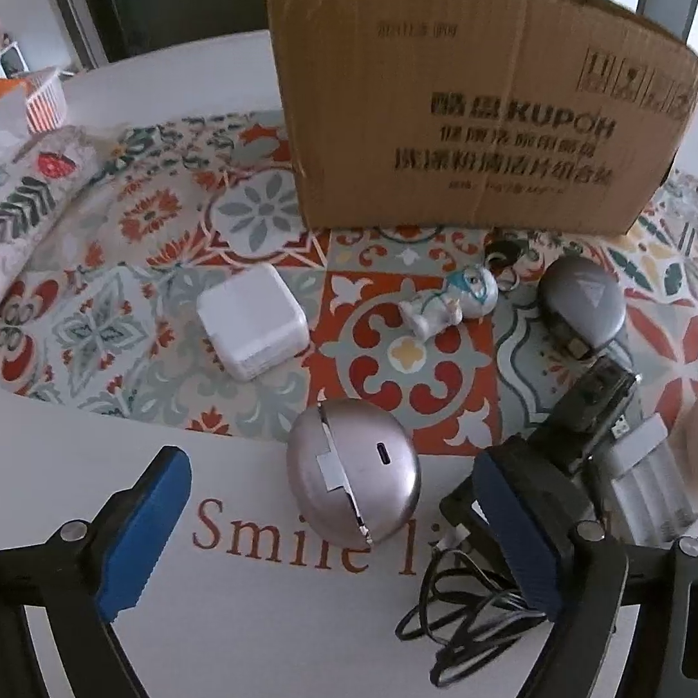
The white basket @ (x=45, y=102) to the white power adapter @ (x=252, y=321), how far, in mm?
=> 468 millimetres
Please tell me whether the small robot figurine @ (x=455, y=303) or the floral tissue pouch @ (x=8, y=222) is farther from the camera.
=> the floral tissue pouch
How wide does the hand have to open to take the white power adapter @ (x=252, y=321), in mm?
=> 44 millimetres
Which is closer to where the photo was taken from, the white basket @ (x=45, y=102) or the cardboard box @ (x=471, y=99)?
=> the cardboard box
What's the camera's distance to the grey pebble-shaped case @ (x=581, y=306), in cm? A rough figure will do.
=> 17 centimetres
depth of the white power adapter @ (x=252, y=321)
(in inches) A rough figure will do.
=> 7 inches
